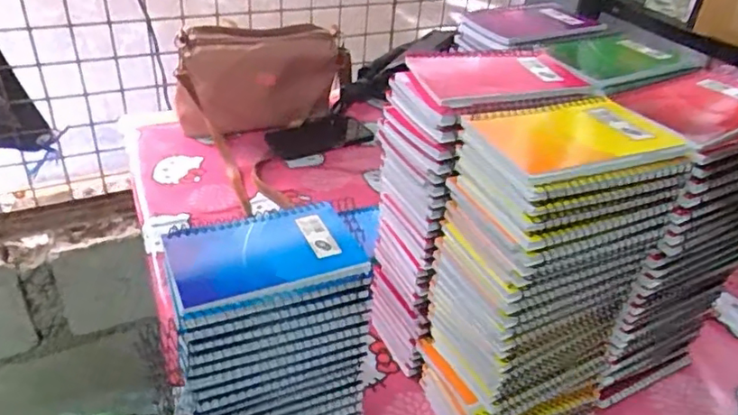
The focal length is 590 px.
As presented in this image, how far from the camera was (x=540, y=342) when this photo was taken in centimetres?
43.4

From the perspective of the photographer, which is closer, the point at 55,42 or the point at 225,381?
the point at 225,381

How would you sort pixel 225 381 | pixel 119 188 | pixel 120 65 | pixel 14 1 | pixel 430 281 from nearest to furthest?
1. pixel 225 381
2. pixel 430 281
3. pixel 14 1
4. pixel 120 65
5. pixel 119 188

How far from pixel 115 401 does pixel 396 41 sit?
2.782ft

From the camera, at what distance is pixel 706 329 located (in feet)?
2.101

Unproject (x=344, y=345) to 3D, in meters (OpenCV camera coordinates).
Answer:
(-0.019, 0.104, 0.443)

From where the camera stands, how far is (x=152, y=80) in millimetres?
981

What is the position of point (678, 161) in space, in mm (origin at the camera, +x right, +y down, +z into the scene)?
(201, -30, 381)

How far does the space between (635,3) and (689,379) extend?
2.618ft

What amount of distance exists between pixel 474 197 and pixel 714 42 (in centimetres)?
79.8

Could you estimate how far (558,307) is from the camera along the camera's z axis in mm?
421

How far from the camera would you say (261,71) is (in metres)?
0.876

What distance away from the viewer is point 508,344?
0.416m

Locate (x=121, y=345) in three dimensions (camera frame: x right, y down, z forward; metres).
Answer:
(-0.472, 0.262, 1.119)

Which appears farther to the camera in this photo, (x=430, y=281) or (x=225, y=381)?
(x=430, y=281)

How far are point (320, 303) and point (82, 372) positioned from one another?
2.840 feet

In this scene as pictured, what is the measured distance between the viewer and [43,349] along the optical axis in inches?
42.27

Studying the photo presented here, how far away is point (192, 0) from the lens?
0.944m

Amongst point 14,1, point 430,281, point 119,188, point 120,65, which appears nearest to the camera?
point 430,281

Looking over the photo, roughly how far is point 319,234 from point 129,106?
681mm

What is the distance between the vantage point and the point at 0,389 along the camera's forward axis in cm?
103.6

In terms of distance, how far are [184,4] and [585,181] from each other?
31.07 inches

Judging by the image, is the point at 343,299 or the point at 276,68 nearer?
the point at 343,299
